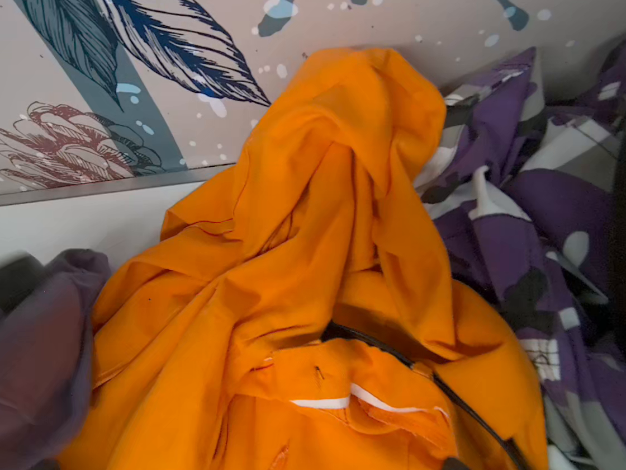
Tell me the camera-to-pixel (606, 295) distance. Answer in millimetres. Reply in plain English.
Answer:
Pixel (606, 295) is at a depth of 246 mm.
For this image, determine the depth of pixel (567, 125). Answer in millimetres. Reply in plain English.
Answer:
The z-distance from the camera to pixel (567, 125) is 331 mm.
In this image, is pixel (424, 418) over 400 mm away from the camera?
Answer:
No.
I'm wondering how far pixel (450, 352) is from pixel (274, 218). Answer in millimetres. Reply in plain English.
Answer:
The distance separating pixel (274, 218) and pixel (450, 352) is roughly 157 mm.
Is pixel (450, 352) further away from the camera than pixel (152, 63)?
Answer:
No.
